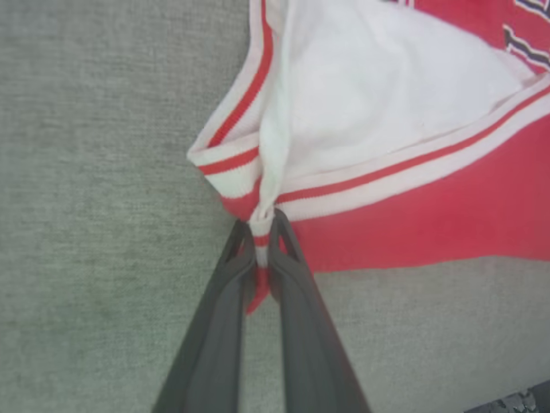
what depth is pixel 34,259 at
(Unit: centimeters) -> Looks like 9.7 cm.
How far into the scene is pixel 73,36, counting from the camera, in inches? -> I'd estimate 3.7 in.
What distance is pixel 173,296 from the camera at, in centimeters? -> Estimated at 11.1 cm.
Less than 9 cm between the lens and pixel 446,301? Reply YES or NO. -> NO
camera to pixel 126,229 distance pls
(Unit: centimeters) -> The camera is 10.3 cm from pixel 126,229.
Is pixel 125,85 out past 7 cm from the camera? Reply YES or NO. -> YES
